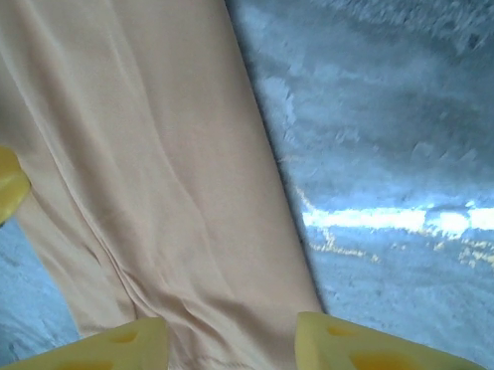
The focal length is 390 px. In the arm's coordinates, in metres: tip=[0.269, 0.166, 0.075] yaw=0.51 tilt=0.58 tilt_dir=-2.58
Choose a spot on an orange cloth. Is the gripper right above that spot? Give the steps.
Orange cloth: pixel (89, 60)
Going straight down, the gripper lands at: (324, 215)
Offset right in the picture ~ -0.108 m
Offset up in the picture ~ 0.048 m
Picture right, in the arm's axes = (cos(yaw), sin(yaw)) = (cos(0.51), sin(0.51)) = (0.873, 0.488)
Picture up, in the arm's axes = (-sin(yaw), cos(yaw)) = (-0.488, 0.873)
Move = offset right * picture right + offset up * picture up = -0.108 * (0.873, 0.488) + 0.048 * (-0.488, 0.873) = (-0.118, -0.011) m
Target = tip + move = (0.269, 0.166) + (-0.118, -0.011) = (0.151, 0.155) m
Distance to move = sqrt((-0.118)**2 + (-0.011)**2) = 0.119 m
Lined up (within 0.02 m)? 0.119 >= 0.02, so no
